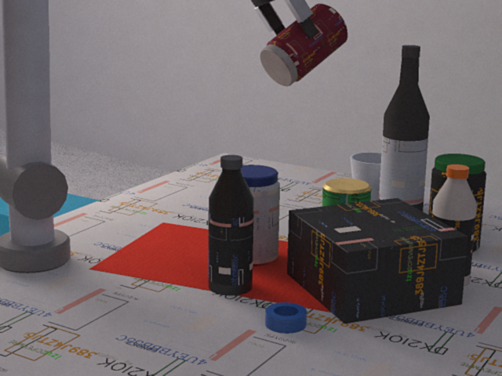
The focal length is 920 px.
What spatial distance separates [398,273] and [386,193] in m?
0.376

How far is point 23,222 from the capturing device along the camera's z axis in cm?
132.9

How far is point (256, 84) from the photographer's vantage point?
4.329m

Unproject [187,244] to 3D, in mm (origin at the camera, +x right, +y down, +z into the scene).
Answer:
(-101, 89, 1457)

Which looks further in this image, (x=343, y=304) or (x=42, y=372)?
(x=343, y=304)

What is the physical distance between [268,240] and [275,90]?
2.956 metres

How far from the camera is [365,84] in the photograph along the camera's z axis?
394.8 centimetres

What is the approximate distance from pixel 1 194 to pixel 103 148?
12.563ft

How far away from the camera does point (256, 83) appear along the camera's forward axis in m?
4.328

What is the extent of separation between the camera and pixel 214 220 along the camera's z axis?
1240 millimetres

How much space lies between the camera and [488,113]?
11.857 ft

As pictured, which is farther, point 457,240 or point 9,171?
point 9,171

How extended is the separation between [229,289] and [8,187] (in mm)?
347

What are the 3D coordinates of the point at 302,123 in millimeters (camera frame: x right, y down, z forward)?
(236, -297, 4208)

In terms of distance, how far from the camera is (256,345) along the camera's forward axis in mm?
1119

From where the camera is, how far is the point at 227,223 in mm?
1232

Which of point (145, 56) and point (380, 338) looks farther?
point (145, 56)
